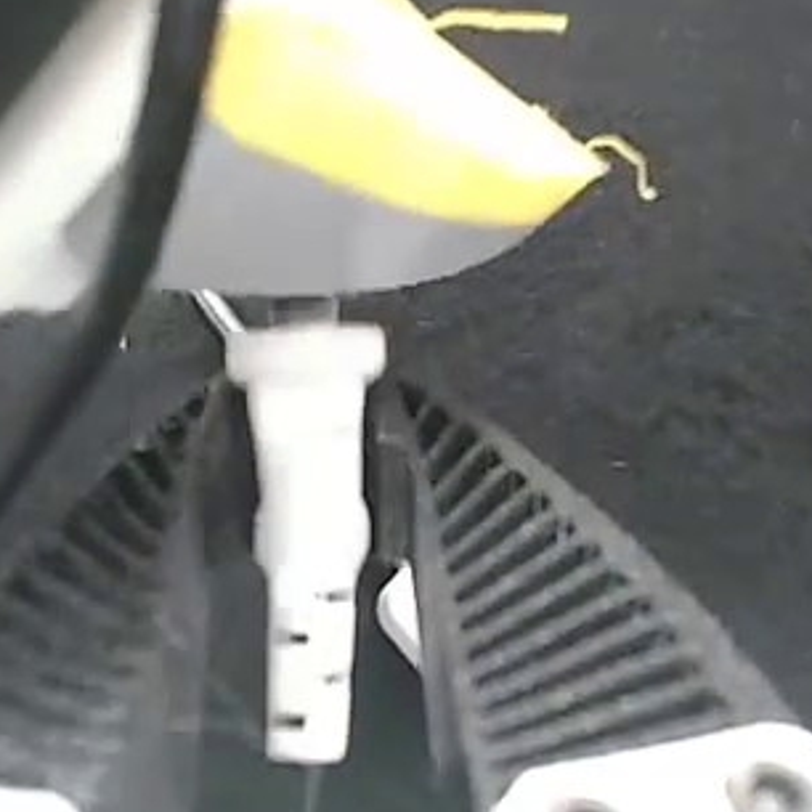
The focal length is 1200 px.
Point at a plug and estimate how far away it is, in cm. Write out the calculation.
Position in the image: (303, 561)
Opposite edges: (306, 322), (306, 762)
Size in pixels = 762 - 322 = 440 px
Actual size: about 4.2 cm
Depth = focal length * actual size / size in pixels = 1200 * 4.2 / 440 = 11.5 cm
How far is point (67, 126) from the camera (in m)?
0.078
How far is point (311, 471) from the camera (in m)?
0.117
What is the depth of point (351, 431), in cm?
11.9
